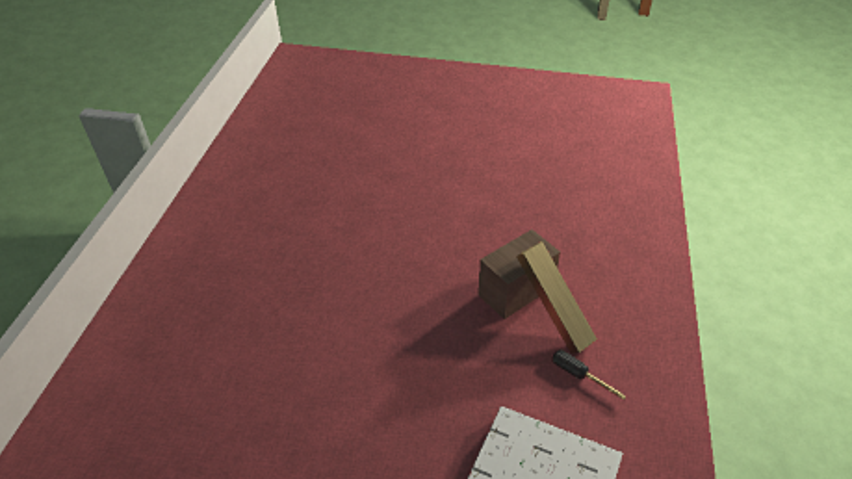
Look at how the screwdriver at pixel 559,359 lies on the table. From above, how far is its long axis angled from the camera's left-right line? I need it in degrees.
Approximately 41 deg.
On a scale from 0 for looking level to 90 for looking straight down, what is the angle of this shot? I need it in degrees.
Approximately 45 deg.
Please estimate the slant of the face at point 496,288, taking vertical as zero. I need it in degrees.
Approximately 1 deg.
